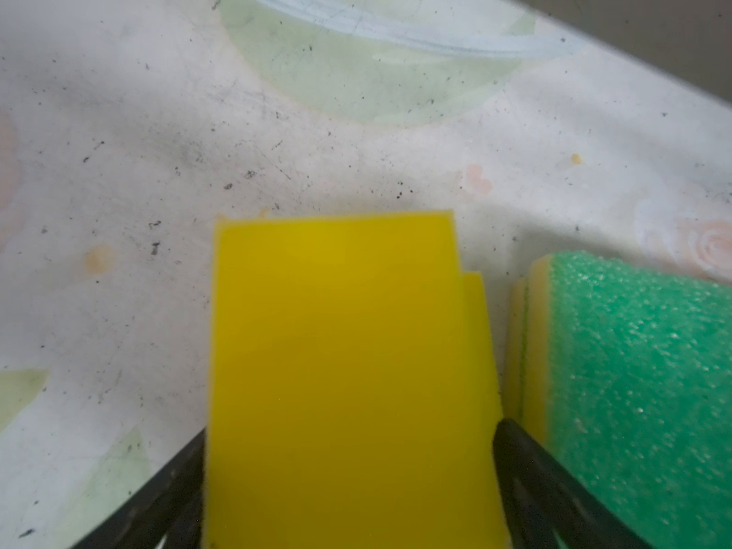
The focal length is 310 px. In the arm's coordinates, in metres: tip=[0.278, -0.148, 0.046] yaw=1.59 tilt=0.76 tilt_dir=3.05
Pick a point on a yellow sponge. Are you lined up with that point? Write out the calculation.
Yellow sponge: pixel (302, 456)
Spot straight below the gripper: (351, 422)
Offset right in the picture ≈ -0.016 m
Offset up in the picture ≈ 0.002 m
Picture right, in the arm's axes = (cos(yaw), sin(yaw)) = (cos(1.59), sin(1.59)) = (-0.019, 1.000)
Picture up, in the arm's axes = (-sin(yaw), cos(yaw)) = (-1.000, -0.019)
Move = offset right × picture right + offset up × picture up = -0.016 × (-0.019, 1.000) + 0.002 × (-1.000, -0.019) = (-0.002, -0.016) m
Target = tip + move = (0.278, -0.148) + (-0.002, -0.016) = (0.276, -0.164) m
Distance to move = √((-0.002)² + (-0.016)²) = 0.016 m
Lined up (within 0.02 m)? 0.016 < 0.02, so yes
